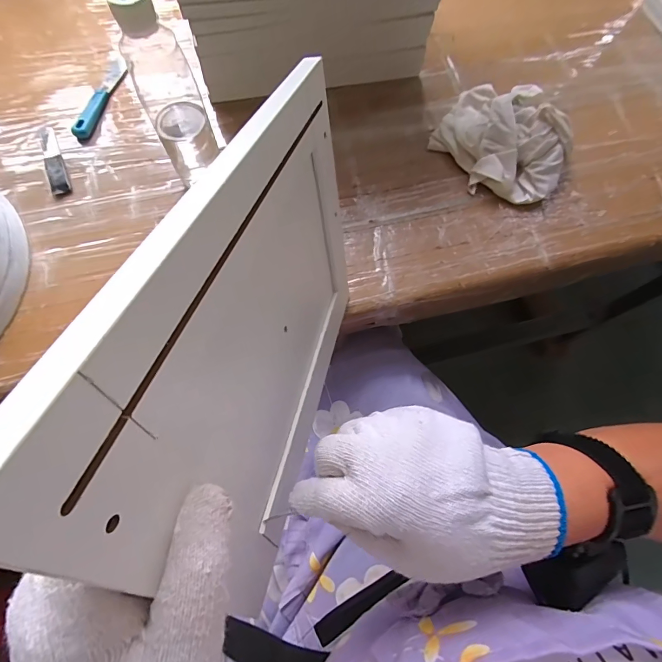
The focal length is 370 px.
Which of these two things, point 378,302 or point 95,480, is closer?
point 95,480

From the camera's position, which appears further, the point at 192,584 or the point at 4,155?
the point at 4,155

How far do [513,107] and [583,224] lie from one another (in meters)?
0.168

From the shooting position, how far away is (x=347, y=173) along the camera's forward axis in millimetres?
471

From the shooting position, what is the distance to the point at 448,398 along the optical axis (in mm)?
492

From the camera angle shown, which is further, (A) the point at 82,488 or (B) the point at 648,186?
(B) the point at 648,186

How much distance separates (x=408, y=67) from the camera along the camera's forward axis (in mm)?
522

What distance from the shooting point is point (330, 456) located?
0.650ft

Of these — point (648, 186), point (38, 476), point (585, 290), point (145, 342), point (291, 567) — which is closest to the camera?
point (38, 476)

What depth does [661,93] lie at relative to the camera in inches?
21.20

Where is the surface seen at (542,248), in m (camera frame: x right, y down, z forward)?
(0.254, -0.099, 0.442)

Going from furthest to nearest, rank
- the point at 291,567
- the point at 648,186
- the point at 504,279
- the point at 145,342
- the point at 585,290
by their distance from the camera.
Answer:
1. the point at 585,290
2. the point at 648,186
3. the point at 504,279
4. the point at 291,567
5. the point at 145,342

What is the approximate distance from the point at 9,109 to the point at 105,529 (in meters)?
0.635

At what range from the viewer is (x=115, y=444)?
0.341 ft

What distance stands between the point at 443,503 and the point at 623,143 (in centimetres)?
58.4

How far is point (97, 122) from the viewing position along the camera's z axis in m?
0.479

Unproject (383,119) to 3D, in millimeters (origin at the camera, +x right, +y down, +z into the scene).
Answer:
(71, -288, 503)

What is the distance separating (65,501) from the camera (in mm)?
90

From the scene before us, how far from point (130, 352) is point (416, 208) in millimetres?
416

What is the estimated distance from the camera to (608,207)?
477 mm

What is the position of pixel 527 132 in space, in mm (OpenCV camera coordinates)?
(235, -237, 442)

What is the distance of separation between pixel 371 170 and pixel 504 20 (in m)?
0.335

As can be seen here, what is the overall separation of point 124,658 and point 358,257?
377mm
